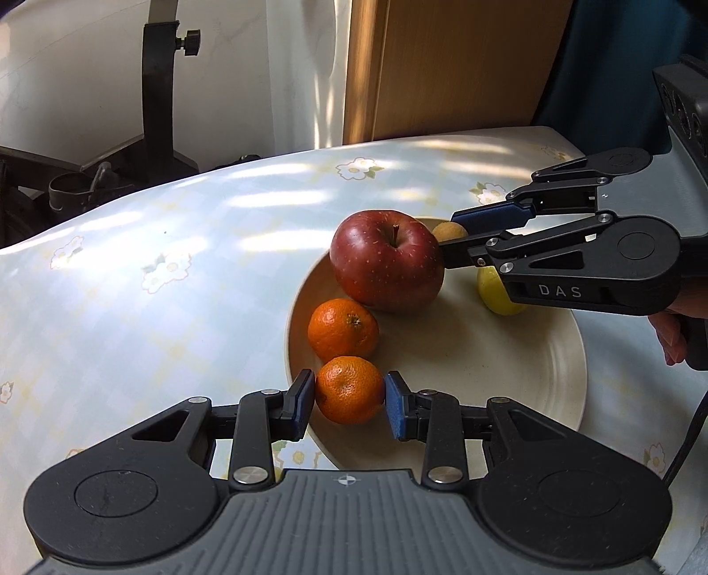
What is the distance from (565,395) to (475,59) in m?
0.390

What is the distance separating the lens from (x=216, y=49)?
616 mm

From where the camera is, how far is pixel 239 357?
0.197 m

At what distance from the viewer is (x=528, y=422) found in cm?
8.0

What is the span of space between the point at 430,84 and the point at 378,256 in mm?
299

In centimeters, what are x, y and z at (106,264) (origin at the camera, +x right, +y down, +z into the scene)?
(-21.0, -3.0, 22.9)

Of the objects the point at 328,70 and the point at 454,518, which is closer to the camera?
the point at 454,518

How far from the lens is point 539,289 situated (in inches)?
5.07

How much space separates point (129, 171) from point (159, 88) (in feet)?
0.620

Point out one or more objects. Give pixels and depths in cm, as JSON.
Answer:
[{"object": "yellow-green fruit", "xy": [491, 296], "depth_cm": 20.5}, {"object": "wooden panel", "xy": [452, 66], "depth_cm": 31.3}, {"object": "red apple", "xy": [387, 262], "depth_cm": 17.1}, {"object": "orange mandarin", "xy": [342, 329], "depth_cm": 17.4}, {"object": "flowered tablecloth", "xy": [155, 274], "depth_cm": 22.7}, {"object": "cream plate", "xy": [552, 379], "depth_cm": 19.0}]

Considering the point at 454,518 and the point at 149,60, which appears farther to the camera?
the point at 149,60

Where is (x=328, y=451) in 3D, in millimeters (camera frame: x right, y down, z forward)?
(-9, 71, 142)

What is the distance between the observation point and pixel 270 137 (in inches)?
36.00

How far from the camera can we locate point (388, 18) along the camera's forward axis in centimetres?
24.4

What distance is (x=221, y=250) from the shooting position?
9.54 inches

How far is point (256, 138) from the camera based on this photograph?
0.894 metres

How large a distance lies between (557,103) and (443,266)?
482mm

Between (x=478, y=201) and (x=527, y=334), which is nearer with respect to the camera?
(x=527, y=334)
